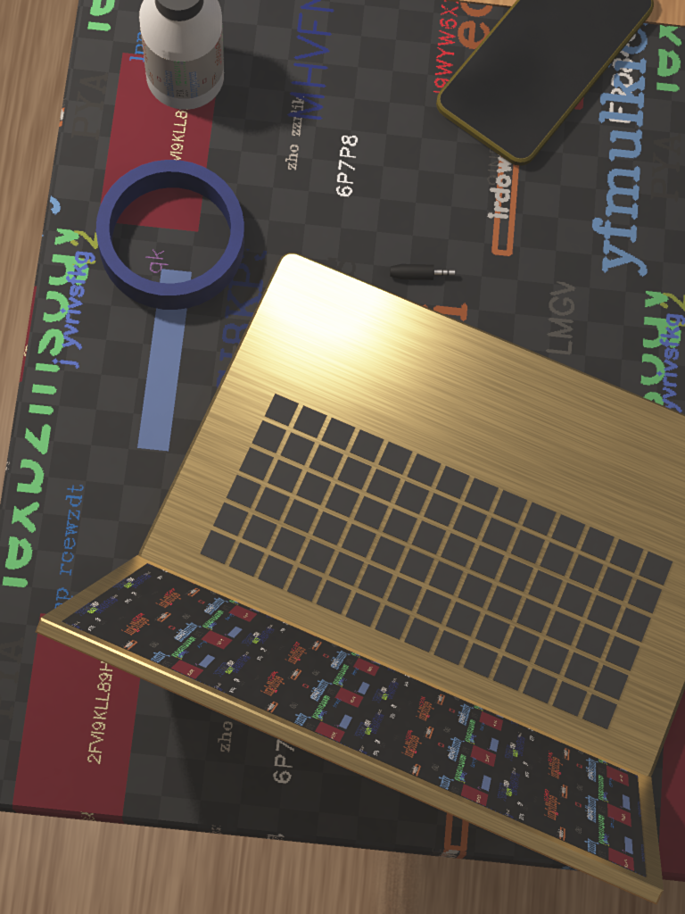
For this image, determine the depth of the laptop at (x=423, y=569). No need to be exact. 1.15 metres
How much distance separates the camera from the spot at pixel (x=209, y=196)? No need to be exact. 1.23 metres
What is the distance between the camera and the spot at pixel (x=302, y=840)? No need to be exact. 1.13 metres
In this photo, does the spot at pixel (x=446, y=770) lie less than 0.4 metres from the point the shot was taken from? nope
dist the laptop at (x=423, y=569) to the spot at pixel (x=547, y=370)? No need to be exact. 0.15 metres
How far does the camera sit from the spot at pixel (x=538, y=62)? No need to be exact. 1.26 metres
How much distance lies between the spot at pixel (x=208, y=184) and the spot at pixel (x=302, y=840), point to point? No need to be exact. 0.41 metres
